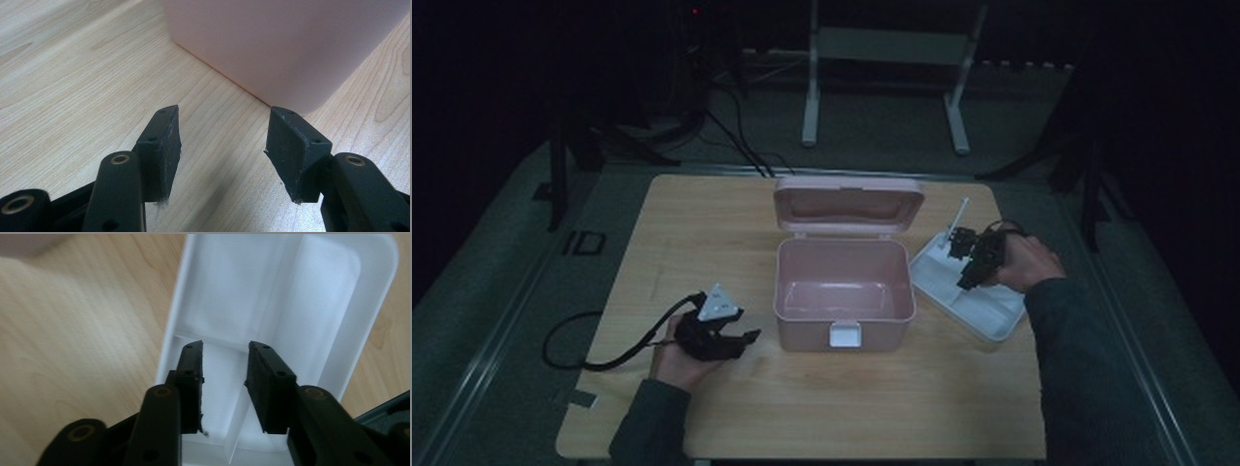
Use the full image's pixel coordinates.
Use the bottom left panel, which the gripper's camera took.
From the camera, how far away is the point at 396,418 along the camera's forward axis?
0.776ft

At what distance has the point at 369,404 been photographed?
0.748 ft

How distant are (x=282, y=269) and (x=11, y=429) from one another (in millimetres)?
274

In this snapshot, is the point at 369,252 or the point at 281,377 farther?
the point at 369,252

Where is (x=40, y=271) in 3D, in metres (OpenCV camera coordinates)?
(-0.124, -0.059, 0.157)

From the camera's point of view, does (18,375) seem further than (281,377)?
Yes

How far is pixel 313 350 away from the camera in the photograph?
20.3cm

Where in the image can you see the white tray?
[309,306]

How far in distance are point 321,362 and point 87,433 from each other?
0.212 meters

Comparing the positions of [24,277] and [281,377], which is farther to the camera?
[24,277]

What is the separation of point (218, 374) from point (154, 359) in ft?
0.194

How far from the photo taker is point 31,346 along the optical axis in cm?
16.9

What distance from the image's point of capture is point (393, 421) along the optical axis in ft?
0.777

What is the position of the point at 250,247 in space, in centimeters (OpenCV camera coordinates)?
(3.8, -8.4, 17.2)

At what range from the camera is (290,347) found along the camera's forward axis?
0.654ft

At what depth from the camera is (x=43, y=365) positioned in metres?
0.174

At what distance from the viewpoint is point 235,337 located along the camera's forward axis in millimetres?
190

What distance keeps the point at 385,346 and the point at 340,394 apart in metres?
0.068
